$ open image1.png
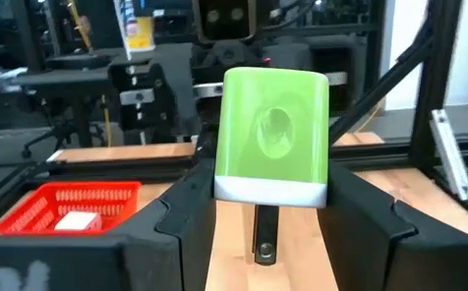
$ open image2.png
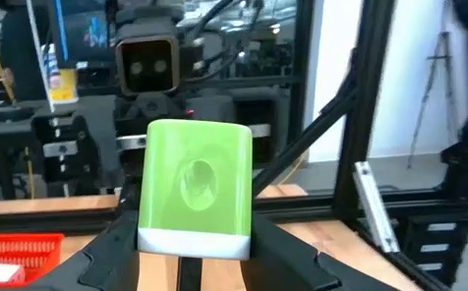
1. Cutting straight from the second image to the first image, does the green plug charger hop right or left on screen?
right
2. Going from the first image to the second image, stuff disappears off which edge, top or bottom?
bottom
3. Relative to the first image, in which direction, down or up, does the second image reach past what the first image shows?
up
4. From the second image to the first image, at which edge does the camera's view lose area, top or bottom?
top
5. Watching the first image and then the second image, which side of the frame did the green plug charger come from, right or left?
right
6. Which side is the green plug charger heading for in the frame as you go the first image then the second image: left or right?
left
